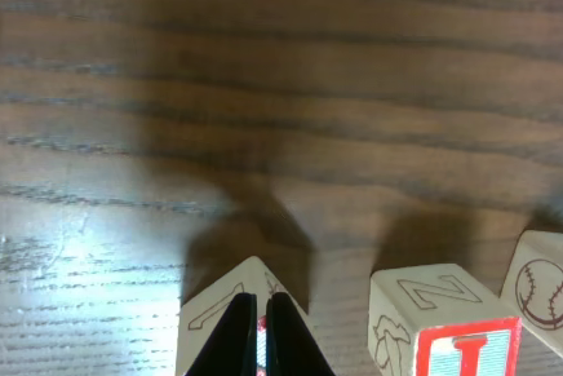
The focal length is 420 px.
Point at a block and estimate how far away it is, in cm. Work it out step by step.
Pixel: (443, 328)
Endpoints: (368, 330), (519, 330)
Size in the image = 519 - 368 = 151 px
Real size: about 4.1 cm
Distance = focal length * real size / size in the image = 420 * 4.1 / 151 = 11.4 cm
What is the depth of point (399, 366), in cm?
11.3
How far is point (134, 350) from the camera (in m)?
0.129
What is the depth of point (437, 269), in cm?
13.3
